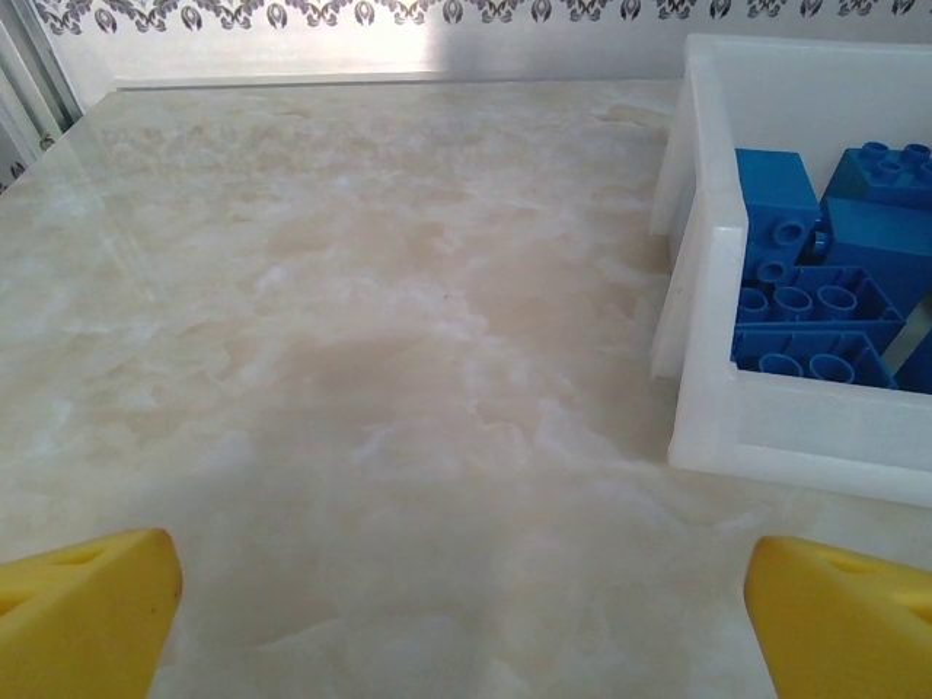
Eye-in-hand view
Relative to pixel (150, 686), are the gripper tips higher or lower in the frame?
higher
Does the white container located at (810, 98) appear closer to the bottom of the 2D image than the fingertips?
no
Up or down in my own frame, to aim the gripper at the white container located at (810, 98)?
up
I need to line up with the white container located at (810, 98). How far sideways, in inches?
5.7 inches to the right
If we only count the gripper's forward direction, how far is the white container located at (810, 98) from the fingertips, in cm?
around 19.1 centimeters
